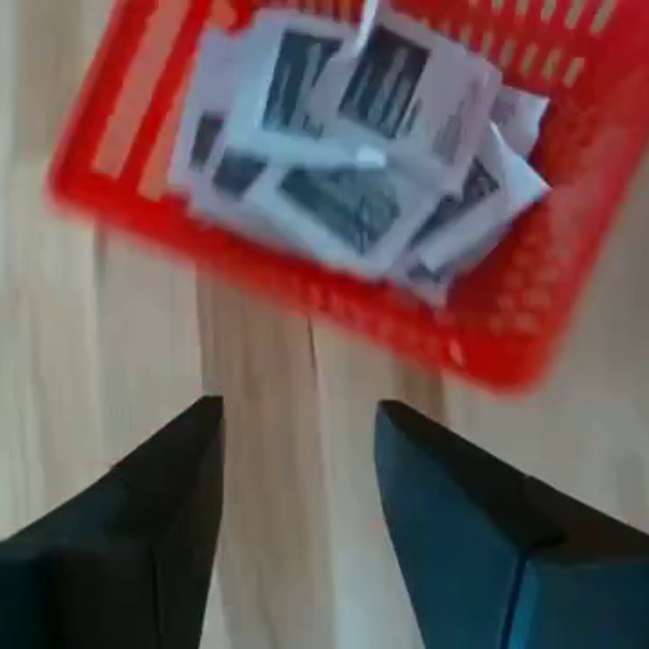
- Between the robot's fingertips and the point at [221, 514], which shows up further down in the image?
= the point at [221, 514]
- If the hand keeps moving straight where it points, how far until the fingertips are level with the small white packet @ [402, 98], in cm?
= 10.8
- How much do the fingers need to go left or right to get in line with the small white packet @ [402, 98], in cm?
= 3.7 to the right
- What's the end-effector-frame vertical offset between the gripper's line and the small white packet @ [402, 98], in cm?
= 6.2 up
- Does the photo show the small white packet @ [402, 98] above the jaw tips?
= yes
